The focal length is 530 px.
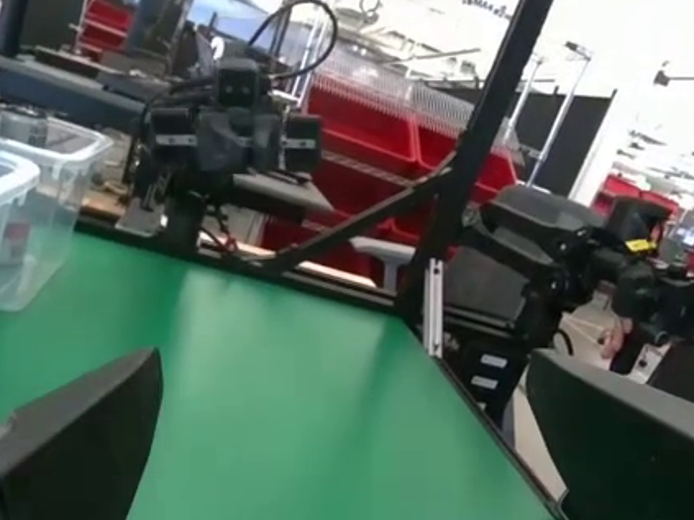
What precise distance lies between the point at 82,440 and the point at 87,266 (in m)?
0.568

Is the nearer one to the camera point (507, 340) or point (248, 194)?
point (507, 340)

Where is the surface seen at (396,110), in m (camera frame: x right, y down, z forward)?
(0.256, -0.801, 2.916)

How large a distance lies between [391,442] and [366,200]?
97.34 inches

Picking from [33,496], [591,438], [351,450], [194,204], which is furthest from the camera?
[194,204]

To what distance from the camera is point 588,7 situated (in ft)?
12.551

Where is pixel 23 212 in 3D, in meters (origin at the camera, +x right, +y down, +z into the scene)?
(-0.261, -0.039, 0.407)

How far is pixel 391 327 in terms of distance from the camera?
2.546 ft

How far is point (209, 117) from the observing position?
53.8 centimetres

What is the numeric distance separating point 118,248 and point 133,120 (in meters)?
0.533

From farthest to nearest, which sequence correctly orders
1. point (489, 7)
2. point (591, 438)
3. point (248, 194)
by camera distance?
point (489, 7) → point (248, 194) → point (591, 438)

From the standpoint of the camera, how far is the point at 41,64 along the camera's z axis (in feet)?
3.826

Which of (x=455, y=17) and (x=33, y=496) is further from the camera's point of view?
(x=455, y=17)

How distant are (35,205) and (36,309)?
0.101m

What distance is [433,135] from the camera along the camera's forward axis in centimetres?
297.3

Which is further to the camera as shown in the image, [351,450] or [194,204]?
[194,204]

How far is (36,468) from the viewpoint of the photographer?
60 mm

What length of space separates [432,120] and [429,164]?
27.8cm

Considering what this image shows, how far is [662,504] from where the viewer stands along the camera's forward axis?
3.01 inches

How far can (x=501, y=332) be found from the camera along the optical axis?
0.907 metres

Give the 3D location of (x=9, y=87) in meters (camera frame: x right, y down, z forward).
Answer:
(-0.700, -0.358, 1.045)

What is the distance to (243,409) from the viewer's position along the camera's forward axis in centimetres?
42.8

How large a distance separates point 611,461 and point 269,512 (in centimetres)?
29.2
